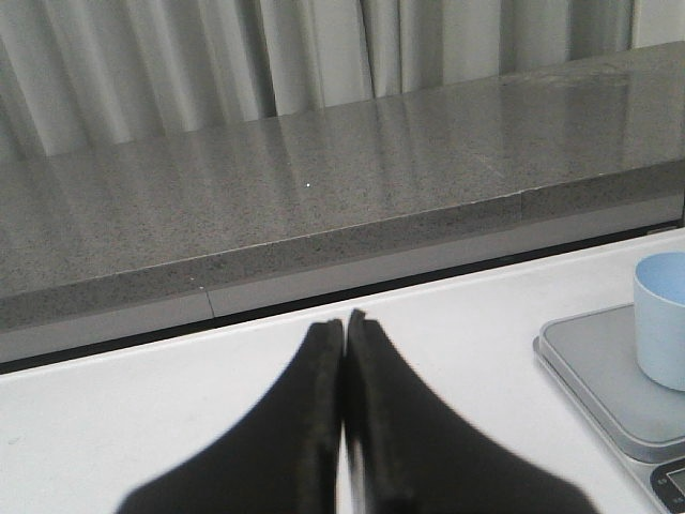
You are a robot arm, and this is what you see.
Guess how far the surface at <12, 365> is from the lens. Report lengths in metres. 0.597 m
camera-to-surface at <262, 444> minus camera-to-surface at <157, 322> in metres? -0.532 m
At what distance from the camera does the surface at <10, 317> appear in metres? 0.567 m
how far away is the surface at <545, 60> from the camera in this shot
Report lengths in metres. 1.205 m
